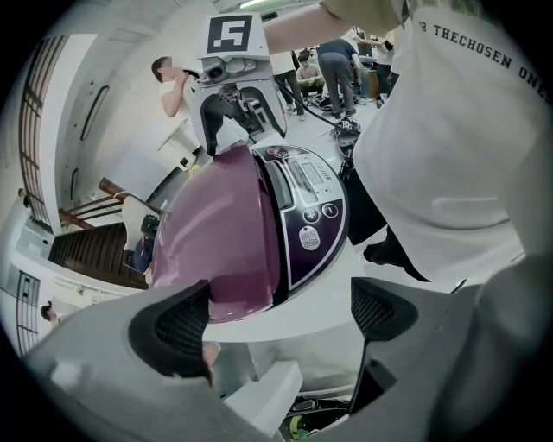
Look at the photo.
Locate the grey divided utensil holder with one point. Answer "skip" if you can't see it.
skip

